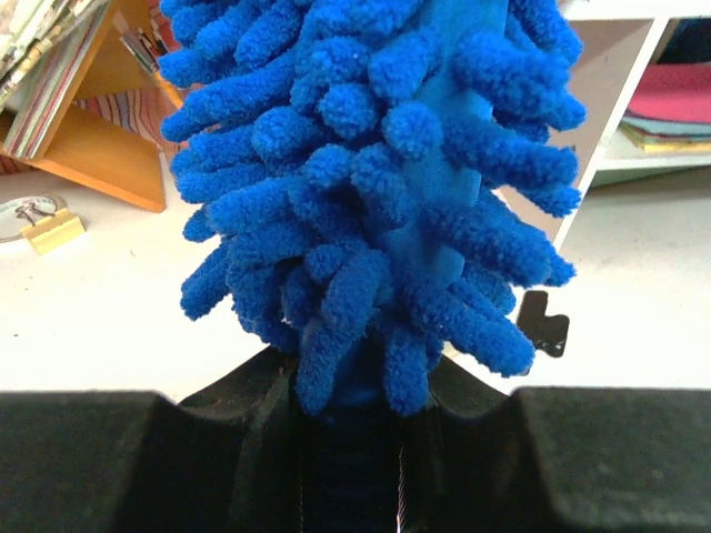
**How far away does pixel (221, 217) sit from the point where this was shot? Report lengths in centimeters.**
Approx. 7.7 centimeters.

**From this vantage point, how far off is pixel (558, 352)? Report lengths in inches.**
Approx. 15.1 inches.

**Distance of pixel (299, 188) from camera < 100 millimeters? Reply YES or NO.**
YES.

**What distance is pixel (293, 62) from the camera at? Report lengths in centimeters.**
Approx. 8.0 centimeters.

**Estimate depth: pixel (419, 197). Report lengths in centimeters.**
Approx. 7.5 centimeters.

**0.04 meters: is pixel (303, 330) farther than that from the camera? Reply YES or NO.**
YES.

